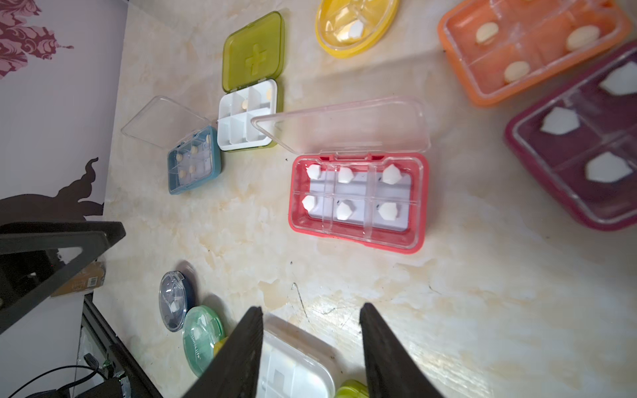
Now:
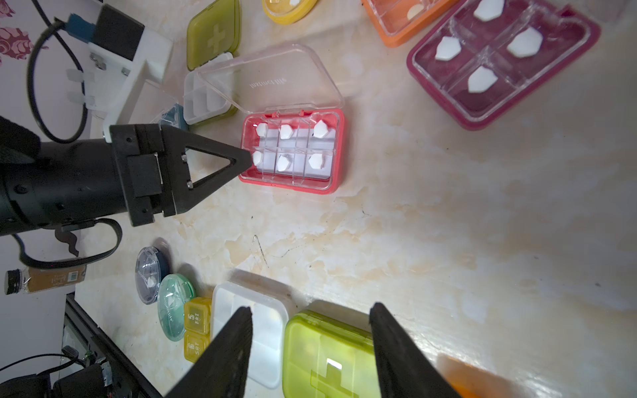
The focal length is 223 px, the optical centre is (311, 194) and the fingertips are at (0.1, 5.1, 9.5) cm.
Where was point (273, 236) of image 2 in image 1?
[316, 289]
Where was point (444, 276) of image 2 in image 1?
[536, 385]
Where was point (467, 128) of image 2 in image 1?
[583, 223]
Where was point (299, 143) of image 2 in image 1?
[363, 189]
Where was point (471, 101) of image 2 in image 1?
[590, 190]
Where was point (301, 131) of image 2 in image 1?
[365, 175]
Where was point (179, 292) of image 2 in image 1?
[207, 326]
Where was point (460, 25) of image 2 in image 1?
[578, 95]
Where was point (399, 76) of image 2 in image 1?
[485, 140]
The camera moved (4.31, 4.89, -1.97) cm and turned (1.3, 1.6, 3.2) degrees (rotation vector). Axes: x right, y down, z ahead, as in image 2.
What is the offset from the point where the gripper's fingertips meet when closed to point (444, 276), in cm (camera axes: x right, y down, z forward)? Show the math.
In image 1: (536, 385)
Lens distortion: small
With the camera's turn undone = (536, 385) rotated by (-1.3, -1.6, -3.2) degrees = (538, 376)
Shift in y = 376 − 276 = 100 px
Pixels from centre = 376 − 194 = 182 px
Depth = (focal length × move down − pixels from centre × move ahead) / shift = (223 × 4.89 − 182 × (-1.97)) / 100 = (1090.47 − (-358.54)) / 100 = 1449.01 / 100 = 14.5 cm
Right of the camera ≈ 8.7 cm
Down from the camera ≈ 5.0 cm
Offset = (right, down, depth) − fingertips = (8.7, 5.0, 14.5) − (0.1, 5.1, 9.5) = (8.6, -0.1, 5.0) cm
Between the fingers? no
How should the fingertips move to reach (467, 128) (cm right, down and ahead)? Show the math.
In image 1: (583, 223)
Lens distortion: small
With the camera's turn undone = (583, 223) rotated by (-1.3, -1.6, -3.2) degrees = (570, 213)
Shift in x = 570 − 467 = 103 px
Pixels from centre = 570 − 311 = 259 px
Depth = (focal length × move right − pixels from centre × move ahead) / shift = (223 × 4.31 − 259 × (-1.97)) / 103 = (961.13 − (-510.23)) / 103 = 1471.36 / 103 = 14.3 cm
Right of the camera ≈ 10.0 cm
Down from the camera ≈ -3.9 cm
Offset = (right, down, depth) − fingertips = (10.0, -3.9, 14.3) − (0.1, 5.1, 9.5) = (9.9, -9.0, 4.8) cm
Between the fingers? no
